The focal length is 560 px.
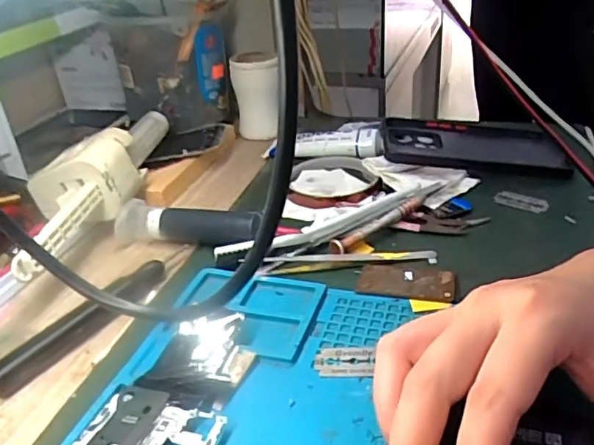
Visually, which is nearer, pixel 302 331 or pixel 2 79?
pixel 302 331

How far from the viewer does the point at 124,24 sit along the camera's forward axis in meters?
0.529

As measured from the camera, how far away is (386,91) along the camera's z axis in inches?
46.86

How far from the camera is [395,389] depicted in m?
0.227

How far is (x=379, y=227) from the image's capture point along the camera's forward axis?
403 mm

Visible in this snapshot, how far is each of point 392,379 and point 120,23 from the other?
1.441 feet

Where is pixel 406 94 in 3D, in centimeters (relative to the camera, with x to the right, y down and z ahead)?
(25.5, -29.8, 129.9)

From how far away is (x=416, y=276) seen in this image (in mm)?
359

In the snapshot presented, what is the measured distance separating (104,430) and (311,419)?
0.322 ft

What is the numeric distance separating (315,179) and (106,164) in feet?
0.571

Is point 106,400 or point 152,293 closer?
point 106,400

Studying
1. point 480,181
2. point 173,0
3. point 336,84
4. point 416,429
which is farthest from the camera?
point 336,84

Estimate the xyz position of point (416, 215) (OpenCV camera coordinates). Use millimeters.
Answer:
(90, -5, 419)

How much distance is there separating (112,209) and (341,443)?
255 millimetres

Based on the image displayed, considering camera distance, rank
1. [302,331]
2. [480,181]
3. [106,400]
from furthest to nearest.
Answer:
[480,181] → [302,331] → [106,400]

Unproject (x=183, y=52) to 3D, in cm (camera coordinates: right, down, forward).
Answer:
(-11.0, -16.5, 55.1)

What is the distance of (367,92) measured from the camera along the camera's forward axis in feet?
3.840

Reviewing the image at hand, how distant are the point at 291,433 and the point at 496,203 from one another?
0.853 feet

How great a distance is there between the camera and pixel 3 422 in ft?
0.968

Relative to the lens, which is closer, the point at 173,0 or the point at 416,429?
the point at 416,429

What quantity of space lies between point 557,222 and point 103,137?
0.345 meters

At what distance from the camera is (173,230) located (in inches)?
16.37

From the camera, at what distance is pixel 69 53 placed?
0.648 metres
